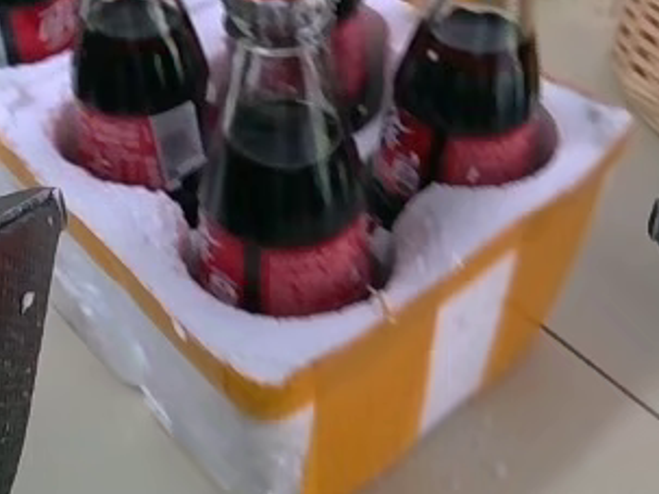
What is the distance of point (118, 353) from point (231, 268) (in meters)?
0.086

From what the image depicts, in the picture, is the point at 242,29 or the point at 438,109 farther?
the point at 438,109

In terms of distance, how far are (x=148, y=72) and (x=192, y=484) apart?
140 millimetres

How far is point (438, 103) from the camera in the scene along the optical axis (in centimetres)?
26.7

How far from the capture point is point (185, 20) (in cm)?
26.5

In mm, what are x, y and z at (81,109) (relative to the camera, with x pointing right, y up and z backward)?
(-80, 44, -267)

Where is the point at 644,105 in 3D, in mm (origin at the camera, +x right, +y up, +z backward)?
(153, 70, -434)

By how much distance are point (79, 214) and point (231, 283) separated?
0.183 ft

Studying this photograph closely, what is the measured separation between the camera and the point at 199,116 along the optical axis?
0.276 meters

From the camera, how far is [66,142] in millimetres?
281

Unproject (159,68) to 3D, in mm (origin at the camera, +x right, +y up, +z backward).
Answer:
(-53, 55, -259)

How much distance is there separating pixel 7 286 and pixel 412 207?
19.7 cm

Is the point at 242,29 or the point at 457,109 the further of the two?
the point at 457,109

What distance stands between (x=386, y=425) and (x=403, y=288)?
5.5 cm

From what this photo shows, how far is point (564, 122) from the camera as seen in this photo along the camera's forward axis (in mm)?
289

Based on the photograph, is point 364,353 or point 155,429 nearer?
point 364,353

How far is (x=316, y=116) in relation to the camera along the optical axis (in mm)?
215

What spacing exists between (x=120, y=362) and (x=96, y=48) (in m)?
0.112

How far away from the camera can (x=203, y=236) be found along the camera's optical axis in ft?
0.792

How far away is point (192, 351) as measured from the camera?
0.759 ft

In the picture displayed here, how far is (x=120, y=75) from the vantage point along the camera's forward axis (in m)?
0.257
